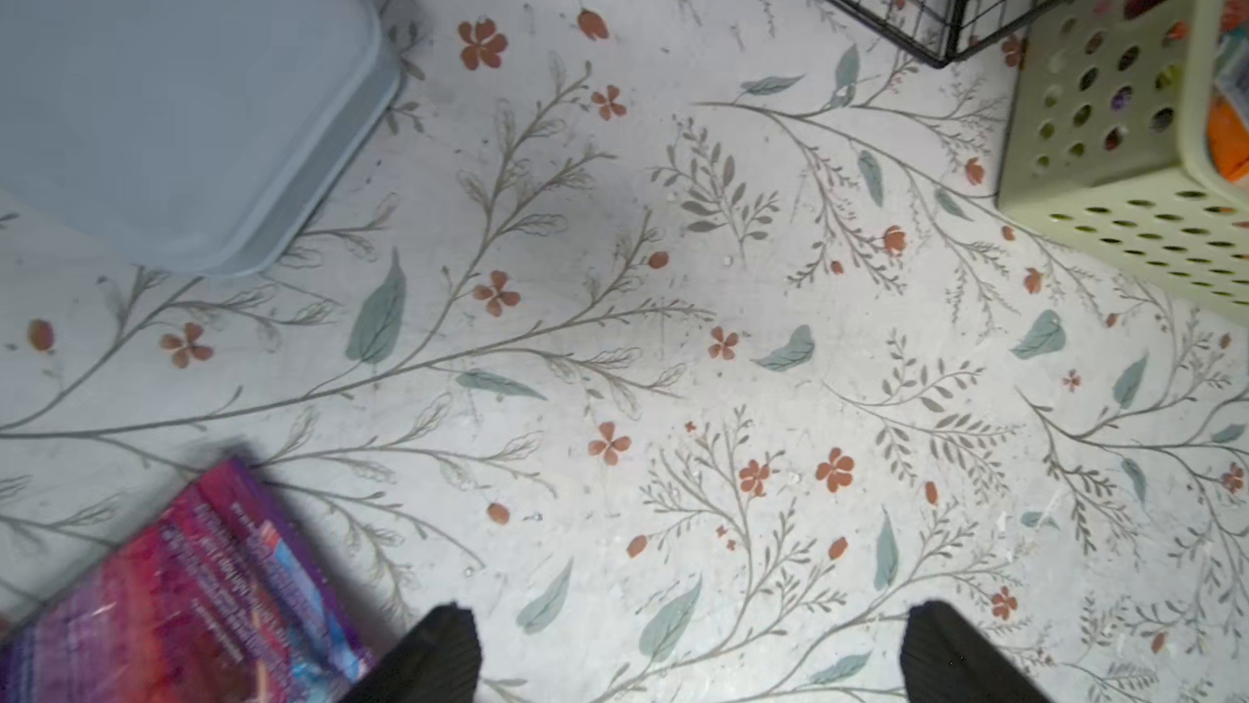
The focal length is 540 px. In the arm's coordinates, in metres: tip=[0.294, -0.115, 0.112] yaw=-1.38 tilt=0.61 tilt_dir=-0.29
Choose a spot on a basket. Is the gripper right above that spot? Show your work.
Basket: pixel (1124, 232)
Where the gripper would land: (596, 493)
Gap right in the picture ≈ 0.211 m
Gap up in the picture ≈ 0.092 m
Picture right, in the arm's axes = (cos(yaw), sin(yaw)) = (cos(-1.38), sin(-1.38)) = (0.190, -0.982)
Picture up, in the arm's axes = (-sin(yaw), cos(yaw)) = (0.982, 0.190)
Move = gap right × picture right + gap up × picture up = 0.211 × (0.190, -0.982) + 0.092 × (0.982, 0.190) = (0.130, -0.190) m
Target = tip + move = (0.294, -0.115) + (0.130, -0.190) = (0.424, -0.305) m
Distance to move = √(0.130² + (-0.190)²) = 0.230 m
Lined up (within 0.02 m)? 0.230 ≥ 0.02, so no
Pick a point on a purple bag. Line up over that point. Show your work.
Purple bag: pixel (144, 635)
Where the gripper would land: (596, 493)
Gap right in the picture ≈ -0.118 m
Gap up in the picture ≈ -0.022 m
Picture right, in the arm's axes = (cos(yaw), sin(yaw)) = (cos(-1.38), sin(-1.38)) = (0.190, -0.982)
Picture up, in the arm's axes = (-sin(yaw), cos(yaw)) = (0.982, 0.190)
Move = gap right × picture right + gap up × picture up = -0.118 × (0.190, -0.982) + (-0.022) × (0.982, 0.190) = (-0.044, 0.112) m
Target = tip + move = (0.294, -0.115) + (-0.044, 0.112) = (0.250, -0.003) m
Distance to move = √((-0.044)² + 0.112²) = 0.120 m
Lined up already (within 0.02 m)? 0.120 ≥ 0.02, so no
